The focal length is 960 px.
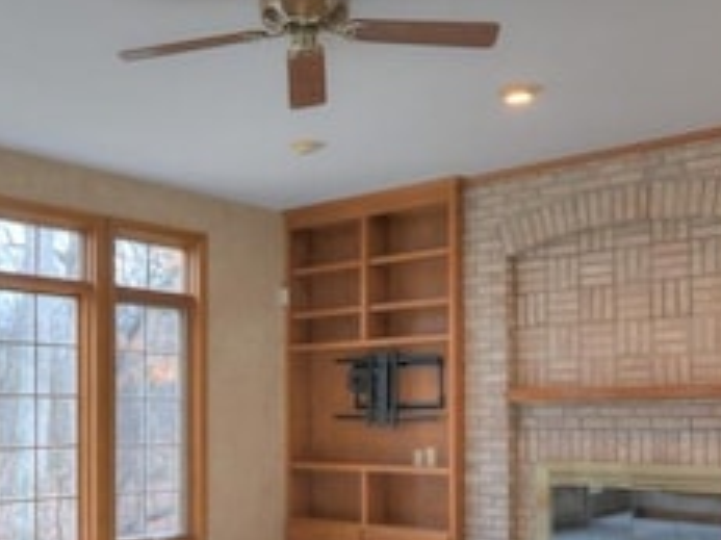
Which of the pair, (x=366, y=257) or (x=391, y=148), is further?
(x=366, y=257)

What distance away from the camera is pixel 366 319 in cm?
737

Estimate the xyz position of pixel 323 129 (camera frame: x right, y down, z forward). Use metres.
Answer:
(-0.25, -0.78, 5.73)

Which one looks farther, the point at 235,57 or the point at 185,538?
the point at 185,538

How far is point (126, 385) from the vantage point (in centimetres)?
654

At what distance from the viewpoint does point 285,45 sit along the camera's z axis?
4.40m

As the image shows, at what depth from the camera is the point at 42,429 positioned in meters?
5.94

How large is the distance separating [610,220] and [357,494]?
280 cm

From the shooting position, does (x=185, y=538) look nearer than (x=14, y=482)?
No

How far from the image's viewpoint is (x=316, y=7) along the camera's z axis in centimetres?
372

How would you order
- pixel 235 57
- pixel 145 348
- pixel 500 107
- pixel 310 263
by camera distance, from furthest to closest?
pixel 310 263 > pixel 145 348 > pixel 500 107 > pixel 235 57

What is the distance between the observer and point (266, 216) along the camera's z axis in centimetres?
774

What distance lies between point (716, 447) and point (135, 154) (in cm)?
391

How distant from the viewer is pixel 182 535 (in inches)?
266

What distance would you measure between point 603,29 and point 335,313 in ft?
11.7

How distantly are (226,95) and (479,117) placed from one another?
1.45 m

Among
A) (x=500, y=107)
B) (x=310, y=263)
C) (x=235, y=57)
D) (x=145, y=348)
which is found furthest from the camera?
(x=310, y=263)

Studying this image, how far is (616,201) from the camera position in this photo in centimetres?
639

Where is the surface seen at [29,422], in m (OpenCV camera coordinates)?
(-2.13, 0.97, 5.87)

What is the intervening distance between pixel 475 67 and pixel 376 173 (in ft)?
6.82

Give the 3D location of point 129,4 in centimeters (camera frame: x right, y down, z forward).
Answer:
(-94, -105, 393)

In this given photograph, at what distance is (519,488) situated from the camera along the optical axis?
260 inches

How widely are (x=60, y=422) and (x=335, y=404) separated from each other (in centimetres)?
242
